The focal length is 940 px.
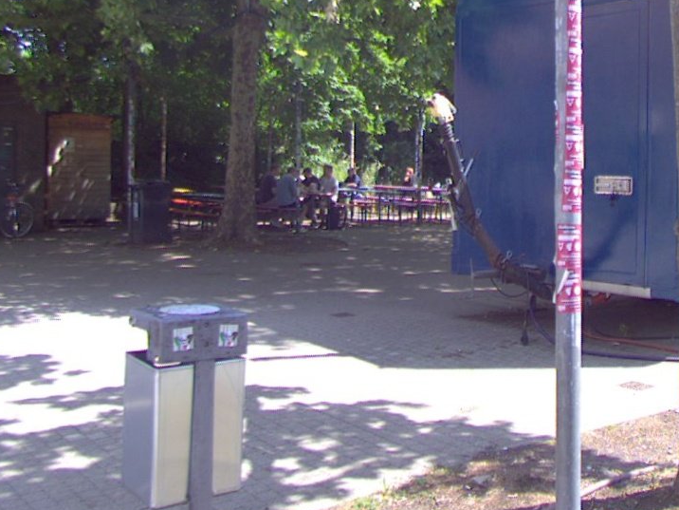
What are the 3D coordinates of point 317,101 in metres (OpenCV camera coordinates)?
(-0.50, -3.54, 22.47)

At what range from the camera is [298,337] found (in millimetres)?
7401

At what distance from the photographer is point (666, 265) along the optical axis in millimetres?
6531

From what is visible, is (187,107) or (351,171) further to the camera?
(187,107)

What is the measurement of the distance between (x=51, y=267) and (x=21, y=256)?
1.90 meters

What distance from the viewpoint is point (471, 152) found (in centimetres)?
818

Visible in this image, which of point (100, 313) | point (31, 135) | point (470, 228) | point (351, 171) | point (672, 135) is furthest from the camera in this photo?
point (351, 171)

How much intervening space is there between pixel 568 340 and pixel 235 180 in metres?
10.0

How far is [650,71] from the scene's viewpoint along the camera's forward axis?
258 inches

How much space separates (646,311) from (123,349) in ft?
15.6

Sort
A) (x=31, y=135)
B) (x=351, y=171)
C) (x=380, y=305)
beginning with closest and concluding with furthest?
(x=380, y=305), (x=31, y=135), (x=351, y=171)

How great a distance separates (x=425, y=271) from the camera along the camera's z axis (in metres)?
12.1

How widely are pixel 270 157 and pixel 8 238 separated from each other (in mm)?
8785

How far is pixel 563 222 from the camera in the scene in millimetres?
7323

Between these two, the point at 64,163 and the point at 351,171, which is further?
the point at 351,171

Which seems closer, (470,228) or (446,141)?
(446,141)

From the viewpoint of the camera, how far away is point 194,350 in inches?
271

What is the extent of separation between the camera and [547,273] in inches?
287

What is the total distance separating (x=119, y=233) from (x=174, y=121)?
603 centimetres

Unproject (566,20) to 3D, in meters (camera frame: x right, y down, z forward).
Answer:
(1.79, -1.78, 7.20)

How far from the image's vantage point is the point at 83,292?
967 cm

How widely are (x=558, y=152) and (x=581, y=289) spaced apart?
109 cm

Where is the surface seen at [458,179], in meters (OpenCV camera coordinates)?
(0.87, -0.53, 6.77)
